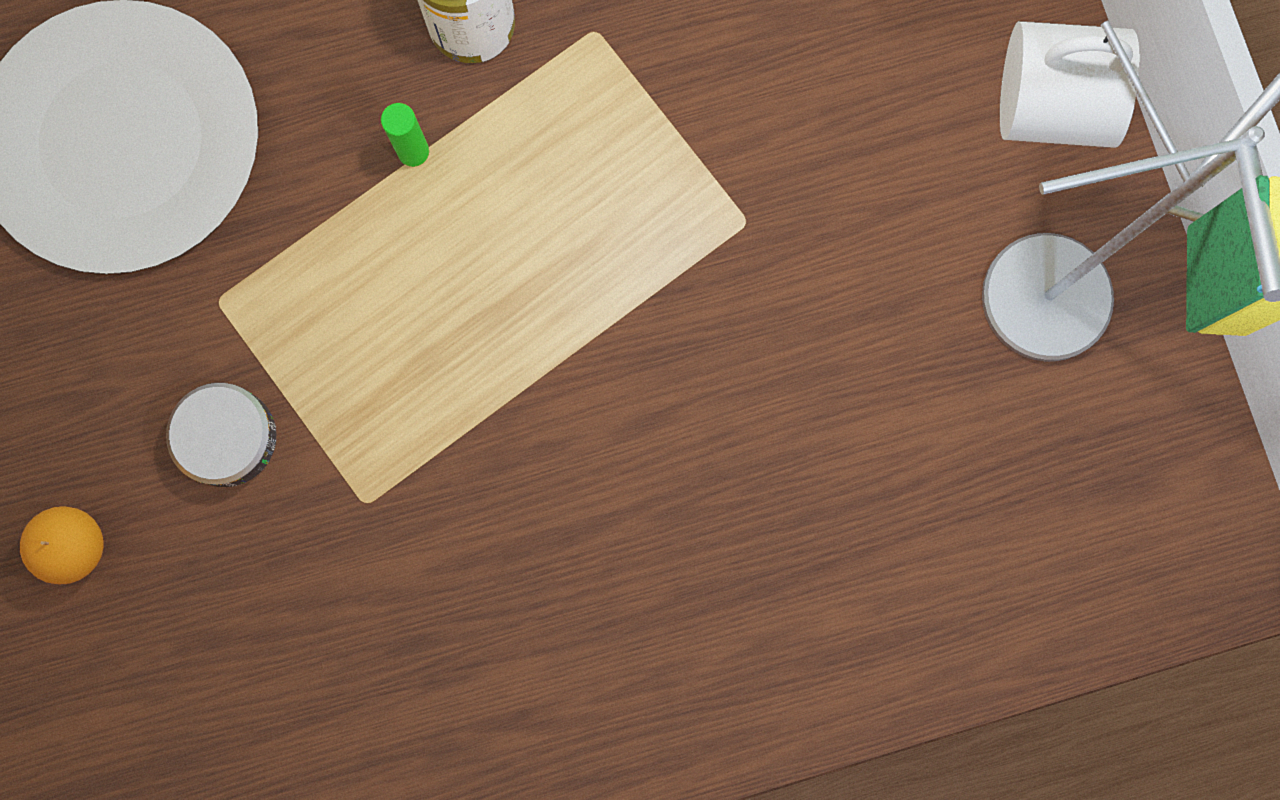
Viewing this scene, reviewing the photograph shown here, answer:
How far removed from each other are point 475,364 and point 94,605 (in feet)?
1.234

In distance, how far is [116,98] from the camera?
125.4 centimetres

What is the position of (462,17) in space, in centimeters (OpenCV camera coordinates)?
(-14.5, -31.2, 116.3)

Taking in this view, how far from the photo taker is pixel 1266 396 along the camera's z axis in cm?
118.4

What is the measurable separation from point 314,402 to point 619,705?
364 millimetres

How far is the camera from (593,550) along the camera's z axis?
1.199 meters

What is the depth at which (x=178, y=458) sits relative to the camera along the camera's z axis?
117.5cm

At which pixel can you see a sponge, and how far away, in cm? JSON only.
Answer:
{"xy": [1229, 267], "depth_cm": 83.5}

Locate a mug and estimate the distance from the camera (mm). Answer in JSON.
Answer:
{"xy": [1067, 85], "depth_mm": 944}

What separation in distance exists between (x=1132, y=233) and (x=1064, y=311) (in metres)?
0.213

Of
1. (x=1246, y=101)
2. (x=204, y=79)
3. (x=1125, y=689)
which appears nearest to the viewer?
(x=1246, y=101)

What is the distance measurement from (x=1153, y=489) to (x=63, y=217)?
37.98 inches

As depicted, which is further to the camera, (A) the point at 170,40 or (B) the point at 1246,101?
(A) the point at 170,40

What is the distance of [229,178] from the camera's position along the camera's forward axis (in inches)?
48.57

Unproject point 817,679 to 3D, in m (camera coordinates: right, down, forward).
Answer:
(0.148, 0.232, 1.184)

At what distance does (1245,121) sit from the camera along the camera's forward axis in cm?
88.5

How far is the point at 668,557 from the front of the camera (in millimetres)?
1199

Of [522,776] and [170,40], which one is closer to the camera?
[522,776]

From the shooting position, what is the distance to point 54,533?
1143mm
